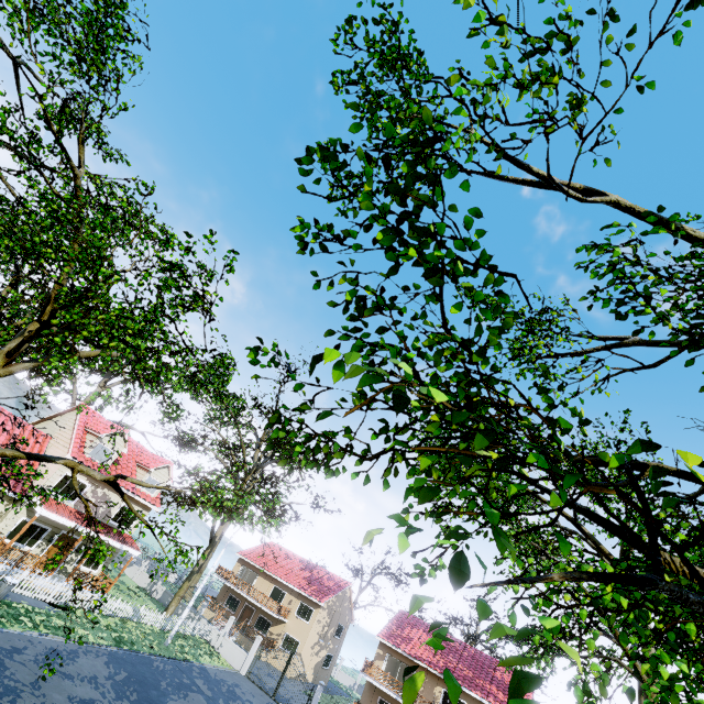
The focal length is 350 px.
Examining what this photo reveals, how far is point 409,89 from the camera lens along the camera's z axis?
977 centimetres

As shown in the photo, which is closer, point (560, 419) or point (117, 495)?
point (560, 419)

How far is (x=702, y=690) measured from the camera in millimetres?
5320

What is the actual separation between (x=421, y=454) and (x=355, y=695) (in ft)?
197

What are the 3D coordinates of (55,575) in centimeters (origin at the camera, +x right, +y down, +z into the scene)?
(-1905, 1439, 2262)

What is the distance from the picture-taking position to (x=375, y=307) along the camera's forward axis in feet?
9.07

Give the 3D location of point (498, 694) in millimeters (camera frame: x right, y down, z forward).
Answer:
(12470, 29097, 29891)

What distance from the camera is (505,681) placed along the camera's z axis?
3177 cm

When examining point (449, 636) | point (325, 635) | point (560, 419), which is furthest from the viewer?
point (325, 635)

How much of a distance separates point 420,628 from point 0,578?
1415 inches

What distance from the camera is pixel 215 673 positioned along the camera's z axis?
24344mm

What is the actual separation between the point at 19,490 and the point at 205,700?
16.4 metres

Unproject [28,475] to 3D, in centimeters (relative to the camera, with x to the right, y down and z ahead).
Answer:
(-874, 334, 950)

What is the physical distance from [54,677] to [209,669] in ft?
46.8

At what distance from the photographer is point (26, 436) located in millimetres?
23453

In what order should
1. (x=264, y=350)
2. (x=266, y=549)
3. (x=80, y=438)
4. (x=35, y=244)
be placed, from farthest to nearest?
(x=266, y=549), (x=80, y=438), (x=35, y=244), (x=264, y=350)

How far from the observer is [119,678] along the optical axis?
1664 centimetres

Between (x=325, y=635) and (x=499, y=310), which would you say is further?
(x=325, y=635)

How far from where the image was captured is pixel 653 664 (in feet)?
9.79

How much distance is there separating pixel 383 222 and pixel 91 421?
3161 cm

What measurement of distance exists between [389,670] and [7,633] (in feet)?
115

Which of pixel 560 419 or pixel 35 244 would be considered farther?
pixel 35 244

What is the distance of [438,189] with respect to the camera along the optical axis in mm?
2346
